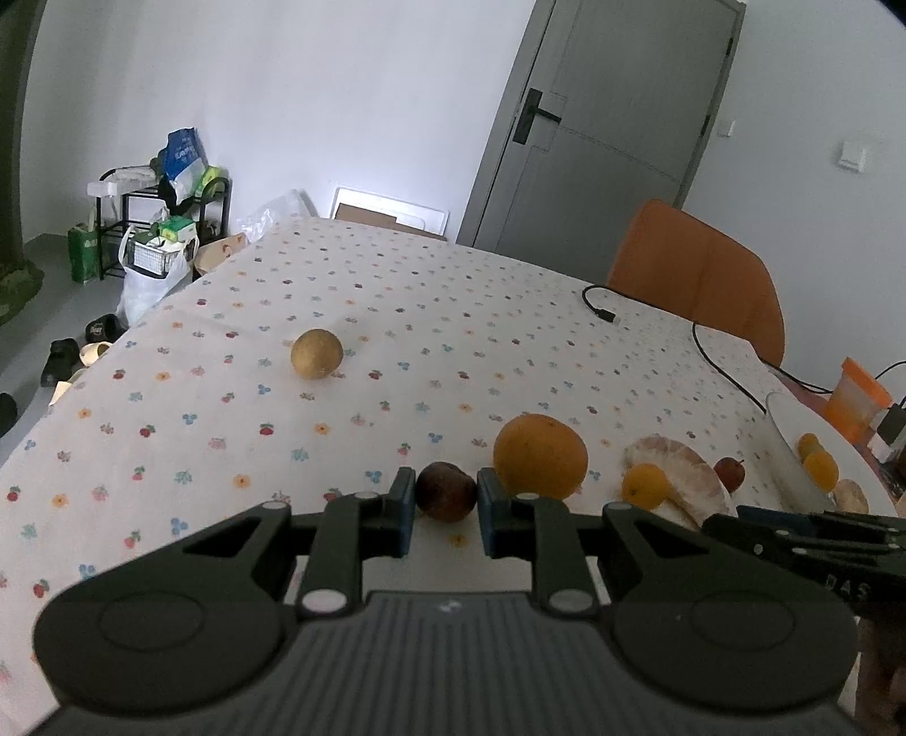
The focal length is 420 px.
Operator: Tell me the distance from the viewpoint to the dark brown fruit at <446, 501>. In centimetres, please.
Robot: Around 14.4 centimetres.
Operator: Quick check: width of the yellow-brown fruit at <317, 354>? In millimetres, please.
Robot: Around 28 millimetres across.
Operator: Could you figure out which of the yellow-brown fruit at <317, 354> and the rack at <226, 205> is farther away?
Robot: The rack is further away.
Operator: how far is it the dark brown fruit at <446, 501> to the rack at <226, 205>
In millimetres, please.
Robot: The distance is about 1860 millimetres.
